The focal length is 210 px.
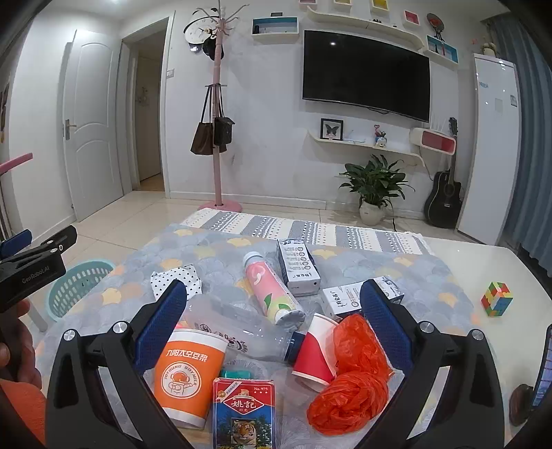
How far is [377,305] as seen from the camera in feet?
0.28

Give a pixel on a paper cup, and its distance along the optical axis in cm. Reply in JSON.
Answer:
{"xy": [316, 356], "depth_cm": 18.6}

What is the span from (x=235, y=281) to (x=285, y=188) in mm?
1461

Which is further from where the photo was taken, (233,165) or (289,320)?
(233,165)

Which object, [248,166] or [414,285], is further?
[248,166]

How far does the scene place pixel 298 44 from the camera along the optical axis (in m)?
1.22

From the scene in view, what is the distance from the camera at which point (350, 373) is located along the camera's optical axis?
0.16m

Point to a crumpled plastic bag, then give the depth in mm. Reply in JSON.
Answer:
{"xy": [352, 387], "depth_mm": 139}

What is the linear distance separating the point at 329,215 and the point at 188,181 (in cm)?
132.0

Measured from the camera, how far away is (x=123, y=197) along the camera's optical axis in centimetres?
203.6

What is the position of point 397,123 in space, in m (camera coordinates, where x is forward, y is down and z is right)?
(1.377, -0.819, 0.983)

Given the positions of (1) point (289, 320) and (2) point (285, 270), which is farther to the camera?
(2) point (285, 270)

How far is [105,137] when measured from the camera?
5.276ft

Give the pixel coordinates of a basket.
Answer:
[74, 287]

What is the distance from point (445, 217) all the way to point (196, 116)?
2.38m

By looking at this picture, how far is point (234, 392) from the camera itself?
162mm

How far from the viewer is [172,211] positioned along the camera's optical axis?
164.8 centimetres

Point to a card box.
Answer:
(243, 414)

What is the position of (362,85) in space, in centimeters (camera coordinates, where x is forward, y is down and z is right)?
(124.6, -104.4, 64.5)

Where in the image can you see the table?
(483, 263)

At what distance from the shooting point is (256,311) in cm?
30.8

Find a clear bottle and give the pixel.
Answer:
[242,328]

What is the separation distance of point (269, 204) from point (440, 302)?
5.295 ft
